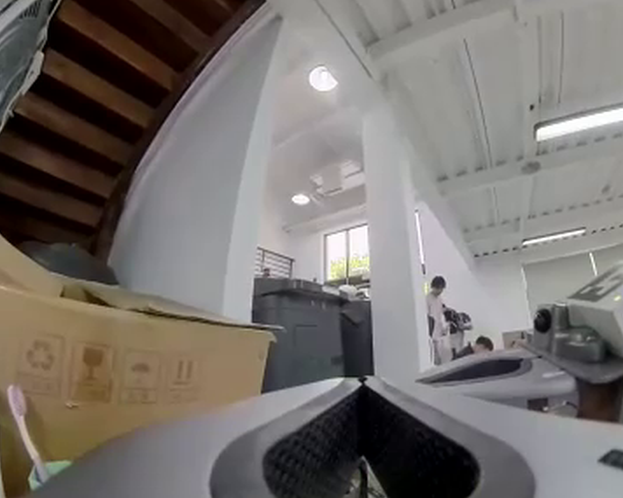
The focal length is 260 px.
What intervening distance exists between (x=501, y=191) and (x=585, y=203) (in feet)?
6.446

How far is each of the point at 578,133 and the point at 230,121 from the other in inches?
133.02

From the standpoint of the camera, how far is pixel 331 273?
367.8 centimetres

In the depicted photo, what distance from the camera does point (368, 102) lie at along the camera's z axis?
5.764 feet

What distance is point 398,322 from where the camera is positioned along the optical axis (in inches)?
49.51

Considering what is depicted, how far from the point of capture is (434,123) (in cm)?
221.3

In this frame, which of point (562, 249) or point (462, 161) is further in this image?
point (562, 249)

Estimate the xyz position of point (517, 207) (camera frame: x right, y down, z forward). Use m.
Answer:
(3.208, -0.663, 3.347)

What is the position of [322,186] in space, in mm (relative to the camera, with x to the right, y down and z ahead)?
(129, -777, 3199)

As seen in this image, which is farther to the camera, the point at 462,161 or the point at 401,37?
the point at 462,161

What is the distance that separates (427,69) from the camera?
5.554 ft

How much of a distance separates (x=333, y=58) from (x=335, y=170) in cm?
153.7

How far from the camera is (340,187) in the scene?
3178 mm

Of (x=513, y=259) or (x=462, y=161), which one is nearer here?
(x=462, y=161)

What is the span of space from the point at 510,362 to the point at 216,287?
731mm

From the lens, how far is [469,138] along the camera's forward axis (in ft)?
7.584

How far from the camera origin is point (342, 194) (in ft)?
10.732
